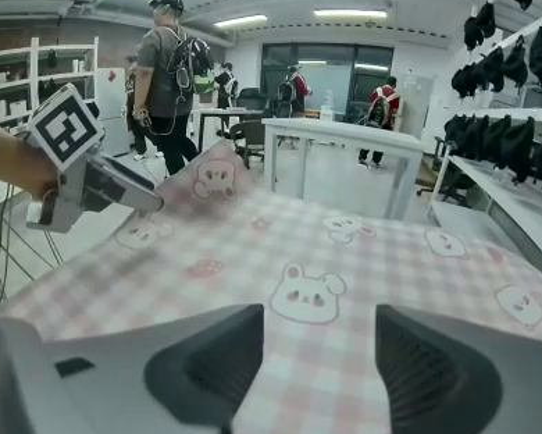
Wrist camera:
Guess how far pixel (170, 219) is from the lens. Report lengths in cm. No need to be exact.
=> around 35 cm
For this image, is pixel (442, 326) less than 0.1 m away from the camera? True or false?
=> true
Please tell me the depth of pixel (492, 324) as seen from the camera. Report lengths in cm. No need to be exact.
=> around 14 cm
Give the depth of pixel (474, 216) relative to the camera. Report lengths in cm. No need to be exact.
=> around 126 cm
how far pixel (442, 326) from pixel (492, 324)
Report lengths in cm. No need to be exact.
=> around 22 cm
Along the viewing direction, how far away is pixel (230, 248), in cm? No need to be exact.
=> around 29 cm
